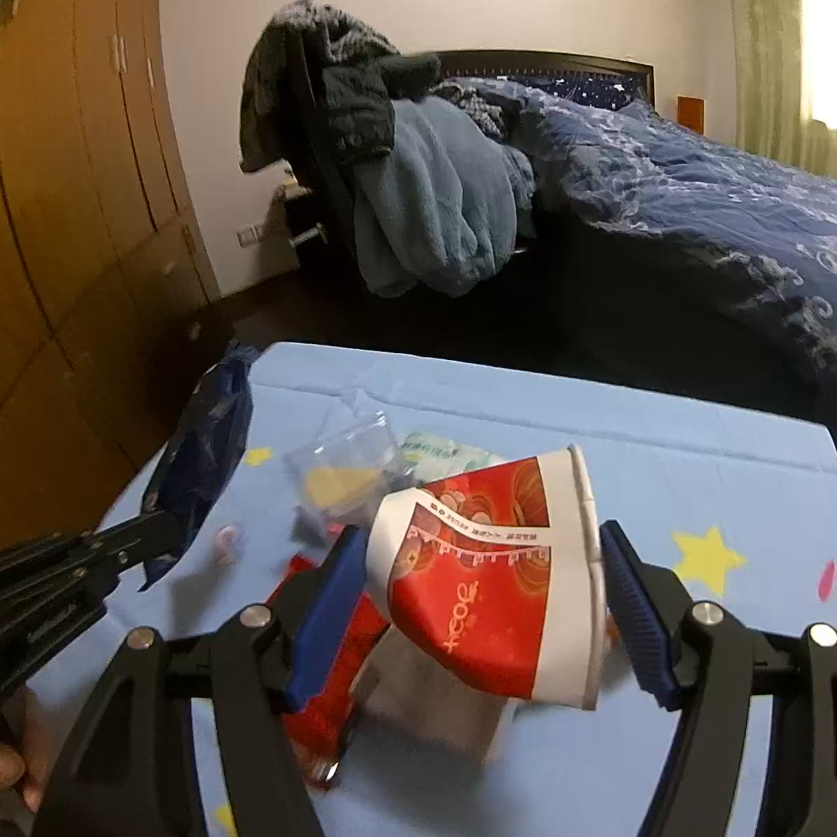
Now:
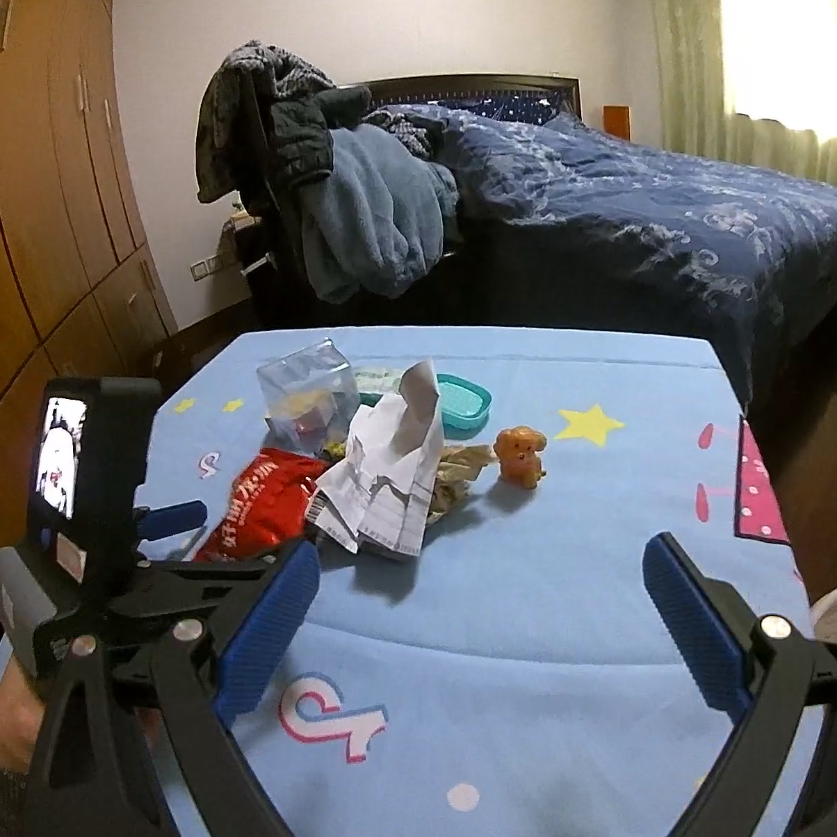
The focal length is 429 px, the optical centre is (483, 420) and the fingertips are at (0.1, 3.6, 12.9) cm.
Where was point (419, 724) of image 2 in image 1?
out of view
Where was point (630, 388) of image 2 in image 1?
[750, 501]
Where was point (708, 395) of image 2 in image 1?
[831, 517]
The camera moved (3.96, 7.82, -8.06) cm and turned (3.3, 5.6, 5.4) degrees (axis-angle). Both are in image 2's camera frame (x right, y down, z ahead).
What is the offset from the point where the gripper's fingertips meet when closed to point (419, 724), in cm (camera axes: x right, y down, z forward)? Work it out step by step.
In image 1: out of view, so can't triangulate
Depth by eye ≈ 15.3 cm
Right of the camera ≈ -2.8 cm
Down from the camera ≈ 13.4 cm
From the fingertips = (right, down, depth) - fingertips = (-2.8, 13.4, 15.3) - (0.1, 3.6, 12.9) = (-2.9, 9.8, 2.4) cm
Between the fingers? no
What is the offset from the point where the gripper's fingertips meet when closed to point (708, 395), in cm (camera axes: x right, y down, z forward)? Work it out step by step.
In image 1: (831, 517)
Lens distortion: too large to triangulate
Depth by eye ≈ 31.7 cm
Right of the camera ≈ 18.5 cm
Down from the camera ≈ -2.1 cm
From the fingertips = (right, down, depth) - fingertips = (18.5, -2.1, 31.7) - (0.1, 3.6, 12.9) = (18.4, -5.7, 18.8) cm
Between the fingers? no
